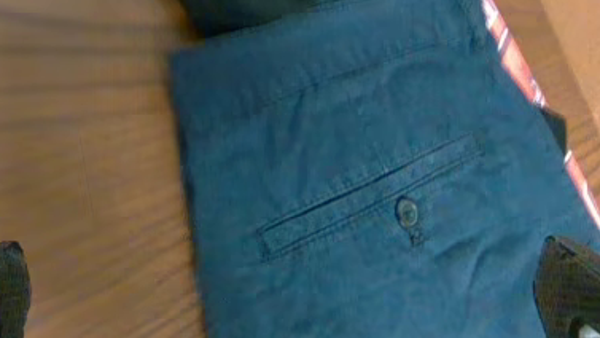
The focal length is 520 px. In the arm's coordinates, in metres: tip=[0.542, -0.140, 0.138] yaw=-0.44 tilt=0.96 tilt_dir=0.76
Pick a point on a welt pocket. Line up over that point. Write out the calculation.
Welt pocket: pixel (330, 216)
Going straight down, the gripper lands at: (112, 309)
Offset right in the picture: about 0.083 m
Offset up in the picture: about 0.041 m
Picture right, in the arm's axes = (cos(yaw), sin(yaw)) = (cos(-0.44), sin(-0.44)) = (0.905, -0.426)
Picture up, in the arm's axes = (-sin(yaw), cos(yaw)) = (0.426, 0.905)
Move = offset right * picture right + offset up * picture up = 0.083 * (0.905, -0.426) + 0.041 * (0.426, 0.905) = (0.093, 0.002) m
New position = tip + move = (0.542, -0.140) + (0.093, 0.002) = (0.635, -0.138) m
Distance to move = sqrt(0.093^2 + 0.002^2) = 0.093 m
Lined up to begin with (within 0.02 m)? 0.093 >= 0.02, so no
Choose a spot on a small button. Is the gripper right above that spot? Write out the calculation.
Small button: pixel (406, 212)
Going straight down, the gripper lands at: (112, 309)
Offset right in the picture: about 0.122 m
Offset up in the picture: about 0.045 m
Picture right, in the arm's axes = (cos(yaw), sin(yaw)) = (cos(-0.44), sin(-0.44)) = (0.905, -0.426)
Picture up, in the arm's axes = (-sin(yaw), cos(yaw)) = (0.426, 0.905)
Move = offset right * picture right + offset up * picture up = 0.122 * (0.905, -0.426) + 0.045 * (0.426, 0.905) = (0.130, -0.011) m
New position = tip + move = (0.542, -0.140) + (0.130, -0.011) = (0.672, -0.151) m
Distance to move = sqrt(0.130^2 + (-0.011)^2) = 0.130 m
Lined up (within 0.02 m)? 0.130 >= 0.02, so no
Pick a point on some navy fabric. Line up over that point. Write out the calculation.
Navy fabric: pixel (382, 192)
Going straight down, the gripper lands at: (112, 309)
Offset right in the picture: about 0.110 m
Offset up in the picture: about 0.054 m
Picture right, in the arm's axes = (cos(yaw), sin(yaw)) = (cos(-0.44), sin(-0.44)) = (0.905, -0.426)
Picture up, in the arm's axes = (-sin(yaw), cos(yaw)) = (0.426, 0.905)
Move = offset right * picture right + offset up * picture up = 0.110 * (0.905, -0.426) + 0.054 * (0.426, 0.905) = (0.123, 0.002) m
New position = tip + move = (0.542, -0.140) + (0.123, 0.002) = (0.665, -0.138) m
Distance to move = sqrt(0.123^2 + 0.002^2) = 0.123 m
Lined up to begin with (within 0.02 m)? 0.123 >= 0.02, so no
